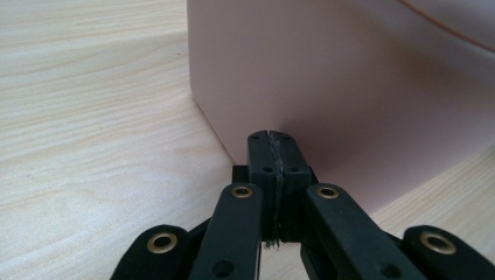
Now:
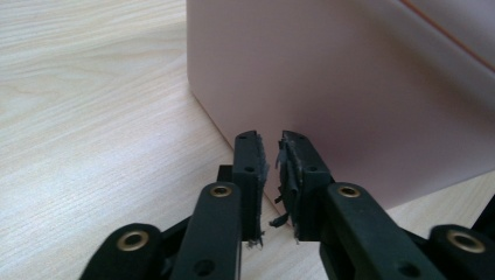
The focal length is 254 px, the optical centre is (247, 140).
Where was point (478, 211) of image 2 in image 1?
out of view
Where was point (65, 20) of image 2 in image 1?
[146, 102]
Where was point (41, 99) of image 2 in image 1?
[119, 210]
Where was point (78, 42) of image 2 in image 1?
[159, 131]
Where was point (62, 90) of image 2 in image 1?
[141, 196]
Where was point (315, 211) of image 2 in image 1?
on the gripper
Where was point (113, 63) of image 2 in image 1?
[196, 159]
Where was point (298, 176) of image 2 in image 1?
on the gripper
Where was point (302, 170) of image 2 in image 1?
on the gripper
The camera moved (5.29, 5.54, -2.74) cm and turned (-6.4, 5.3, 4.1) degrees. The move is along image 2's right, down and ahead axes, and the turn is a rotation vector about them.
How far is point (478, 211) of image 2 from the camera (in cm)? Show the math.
In image 1: out of view, so can't triangulate
Depth by eye: about 19.1 cm
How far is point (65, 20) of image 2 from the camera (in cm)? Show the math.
In image 1: (146, 102)
Lens distortion: small
Corrected for the turn = (146, 102) rotated by (6.4, -5.3, -4.1) degrees = (111, 79)
Shift in y = 79 - 20 = 59 px
Pixels from centre = 79 - 140 = -61 px
Depth = (focal length * move down - pixels from centre * move ahead) / shift = (254 * 5.54 - (-61) * (-2.74)) / 59 = (1407.16 - 167.14) / 59 = 1240.02 / 59 = 21.0 cm
